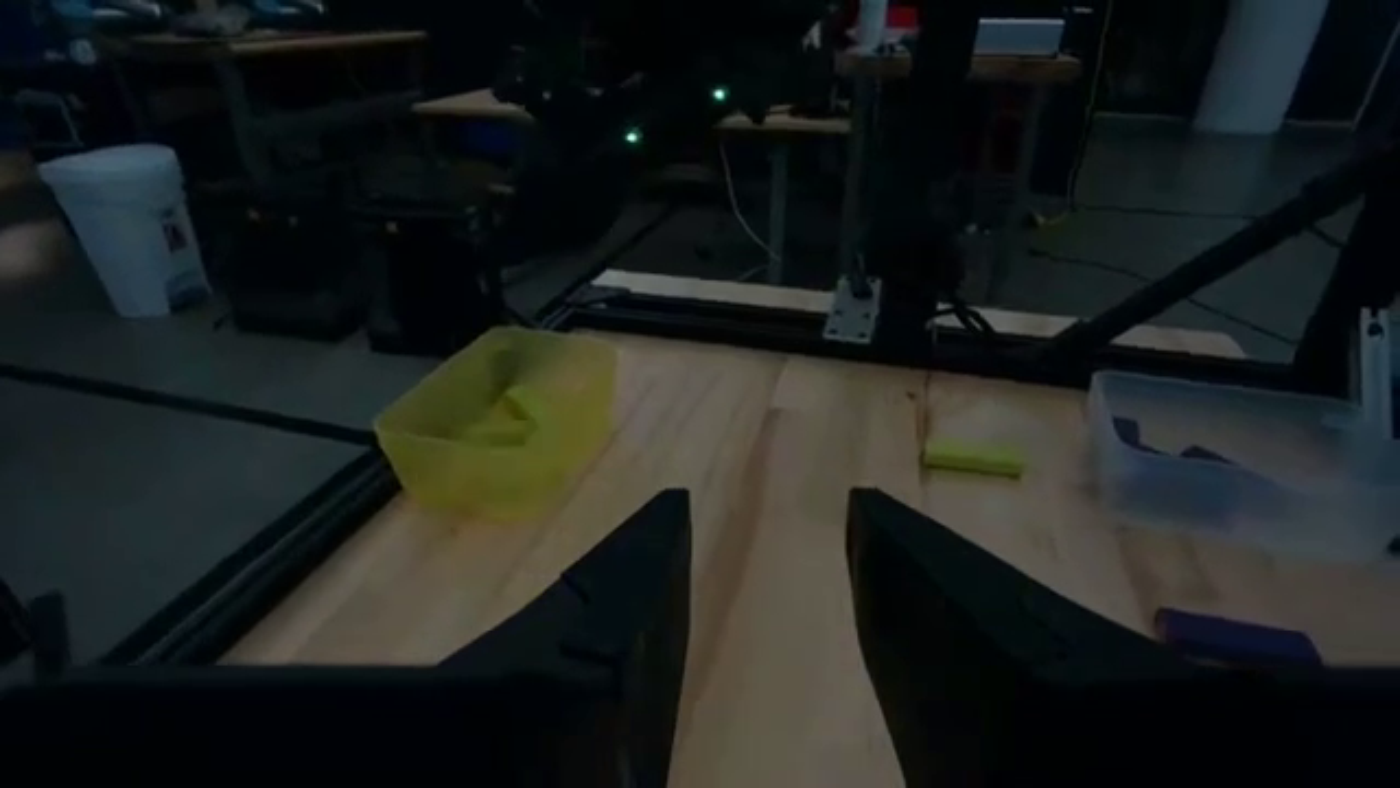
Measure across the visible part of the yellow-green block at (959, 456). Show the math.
Physical size ≈ 7.8 cm
Edge pixels: (924, 452), (1024, 465)
Size in the image = √((1024 - 924)² + (465 - 452)²) = 101 px
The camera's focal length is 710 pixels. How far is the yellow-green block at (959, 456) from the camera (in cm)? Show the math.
Depth = focal length × physical size / size in the image = 710 × 7.8 / 101 = 54.8 cm
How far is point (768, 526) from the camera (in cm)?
51.3
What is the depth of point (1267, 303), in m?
2.709
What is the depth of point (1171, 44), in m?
4.084
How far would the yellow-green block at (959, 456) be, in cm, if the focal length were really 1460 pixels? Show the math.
Depth = focal length × physical size / size in the image = 1460 × 7.8 / 101 = 112.8 cm
